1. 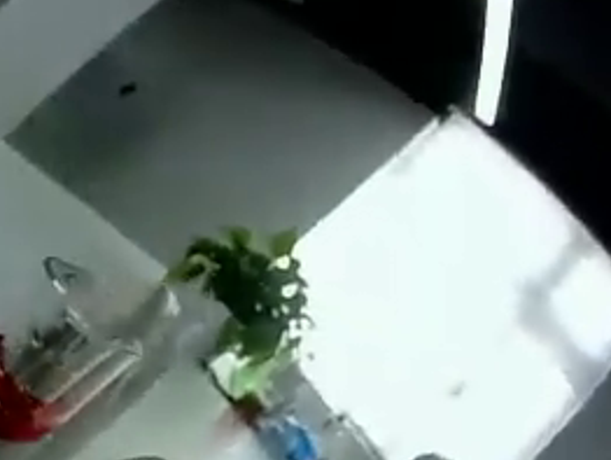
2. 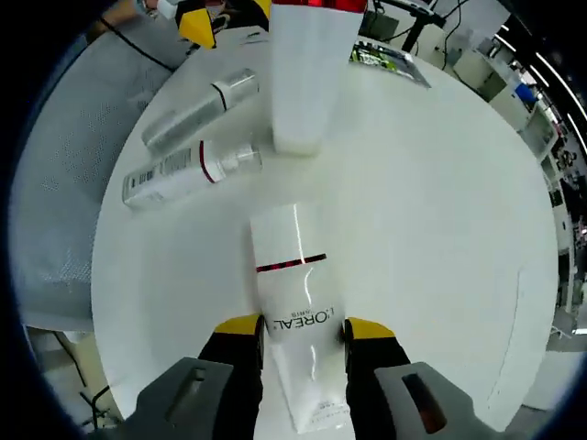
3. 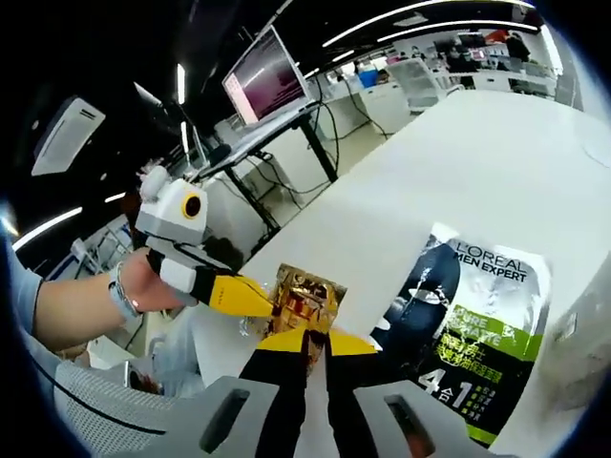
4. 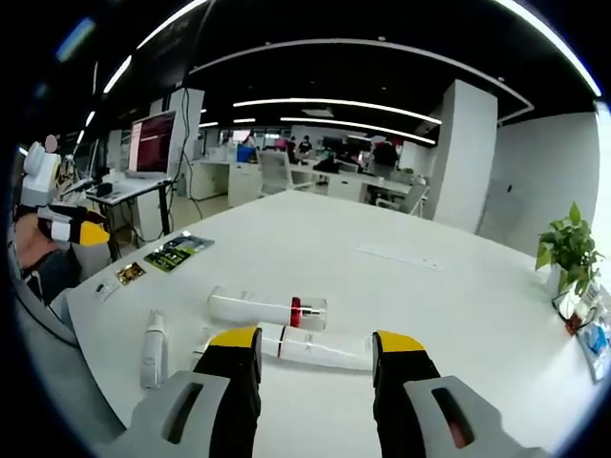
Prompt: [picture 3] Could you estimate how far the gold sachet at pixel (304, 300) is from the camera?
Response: ~0.13 m

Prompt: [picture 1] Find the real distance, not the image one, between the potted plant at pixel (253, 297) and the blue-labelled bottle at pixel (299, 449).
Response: ~0.38 m

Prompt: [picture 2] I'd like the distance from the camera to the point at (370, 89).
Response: ~0.18 m

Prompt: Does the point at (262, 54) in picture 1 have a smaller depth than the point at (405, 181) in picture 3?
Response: no

